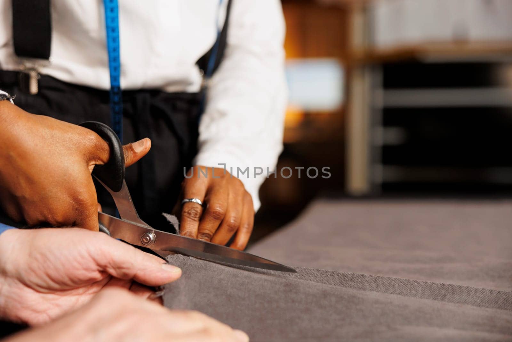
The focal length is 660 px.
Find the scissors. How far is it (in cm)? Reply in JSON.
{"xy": [149, 233], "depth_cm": 57.7}
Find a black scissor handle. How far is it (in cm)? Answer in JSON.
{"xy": [115, 160], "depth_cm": 54.1}
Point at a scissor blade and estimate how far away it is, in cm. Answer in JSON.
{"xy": [185, 244], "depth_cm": 57.7}
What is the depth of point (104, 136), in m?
0.537
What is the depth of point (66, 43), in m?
0.663
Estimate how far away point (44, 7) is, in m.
0.626
